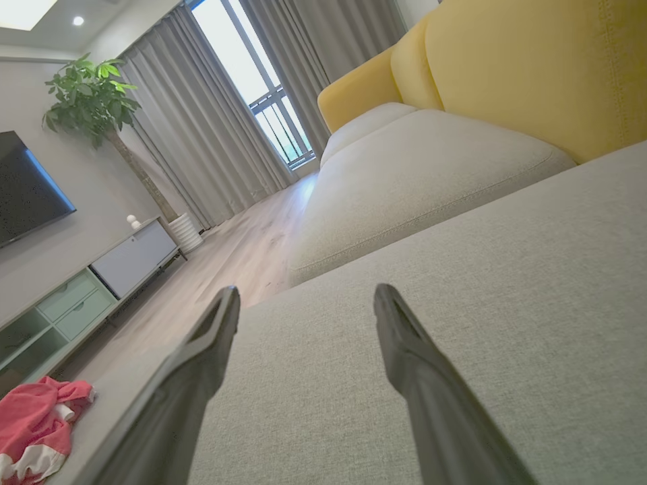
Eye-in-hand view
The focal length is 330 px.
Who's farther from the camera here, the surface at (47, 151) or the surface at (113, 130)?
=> the surface at (113, 130)
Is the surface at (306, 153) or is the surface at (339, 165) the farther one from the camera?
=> the surface at (306, 153)
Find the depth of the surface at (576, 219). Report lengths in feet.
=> 1.0 ft
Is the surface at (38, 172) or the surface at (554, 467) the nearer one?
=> the surface at (554, 467)
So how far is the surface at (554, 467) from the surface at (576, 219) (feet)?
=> 0.8 ft
